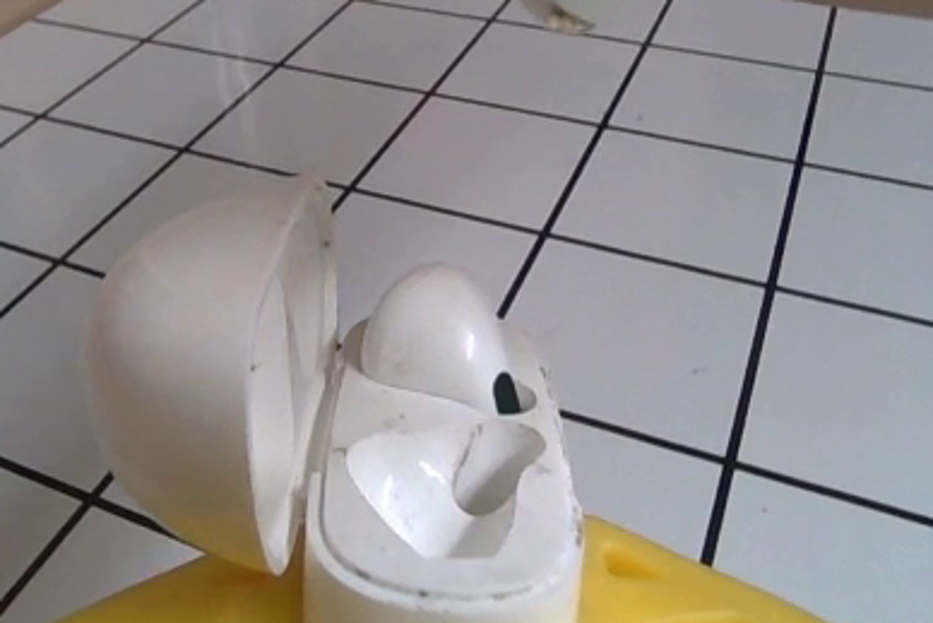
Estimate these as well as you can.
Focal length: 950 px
Is the lid at (212, 316) small enough across to fit a 50 mm opening? Write 1 for yes and 0 for no.
1

Distance of the charging case at (246, 429) from the lens? No need to be exact. Reply in plain English.
It's 66 mm away.

The lid at (212, 316) — how long is it? No need to be exact. Reply in plain English.
Approximately 28 mm.

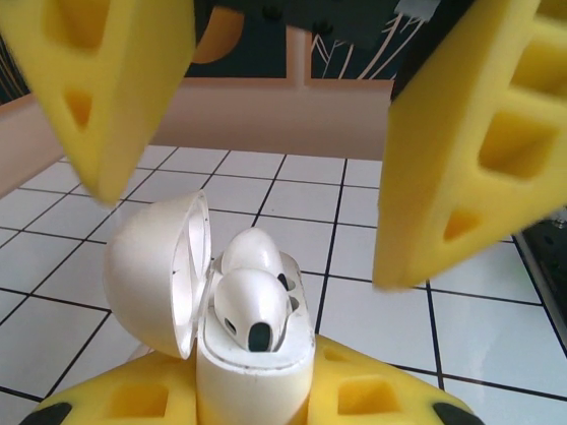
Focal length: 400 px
Distance of the earbud at (252, 300) from the lens? No need to be exact. Reply in plain English.
It's 67 mm away.

